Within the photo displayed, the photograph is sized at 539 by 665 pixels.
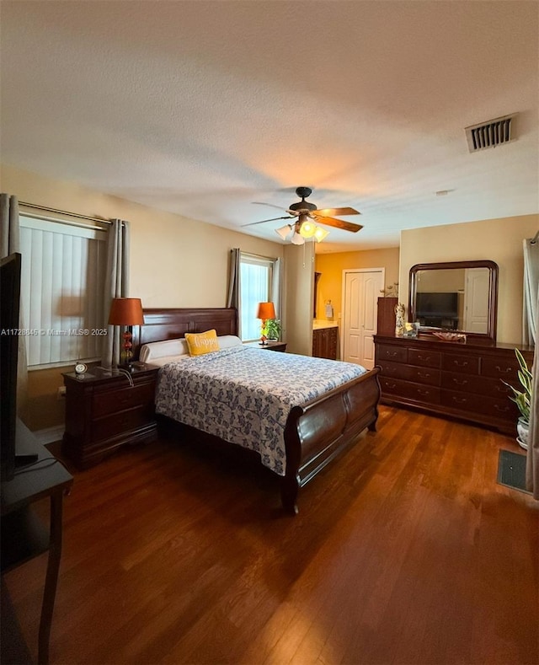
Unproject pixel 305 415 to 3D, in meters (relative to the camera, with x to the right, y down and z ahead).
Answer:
(0.26, 0.59, 2.13)

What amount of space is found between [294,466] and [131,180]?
2941 mm

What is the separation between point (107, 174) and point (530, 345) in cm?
488

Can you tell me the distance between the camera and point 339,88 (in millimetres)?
1584

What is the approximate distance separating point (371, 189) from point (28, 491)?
11.0 feet

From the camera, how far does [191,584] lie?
1516mm

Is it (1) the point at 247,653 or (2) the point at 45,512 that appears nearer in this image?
(1) the point at 247,653

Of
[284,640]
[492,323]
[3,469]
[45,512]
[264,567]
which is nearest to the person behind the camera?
[3,469]

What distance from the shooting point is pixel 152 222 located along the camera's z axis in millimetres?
3639

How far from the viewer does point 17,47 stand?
1405 millimetres

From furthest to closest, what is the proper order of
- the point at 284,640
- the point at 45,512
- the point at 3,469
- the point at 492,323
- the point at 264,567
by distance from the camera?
the point at 492,323 → the point at 45,512 → the point at 264,567 → the point at 284,640 → the point at 3,469

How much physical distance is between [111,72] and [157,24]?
1.40 ft

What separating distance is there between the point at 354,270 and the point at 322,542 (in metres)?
5.45

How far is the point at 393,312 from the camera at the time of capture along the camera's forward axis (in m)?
5.18

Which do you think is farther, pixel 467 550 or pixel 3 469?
pixel 467 550

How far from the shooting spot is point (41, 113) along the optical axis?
1878 millimetres

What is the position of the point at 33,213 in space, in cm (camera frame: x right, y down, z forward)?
(-217, -109, 272)

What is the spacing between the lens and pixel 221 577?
1.55 meters

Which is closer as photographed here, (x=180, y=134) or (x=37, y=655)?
(x=37, y=655)

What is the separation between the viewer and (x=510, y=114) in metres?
1.77

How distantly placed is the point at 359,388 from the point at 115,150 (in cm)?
293

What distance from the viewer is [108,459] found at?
8.85 ft

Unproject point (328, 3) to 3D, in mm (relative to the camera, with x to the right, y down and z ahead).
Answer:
(226, -1270, 1148)
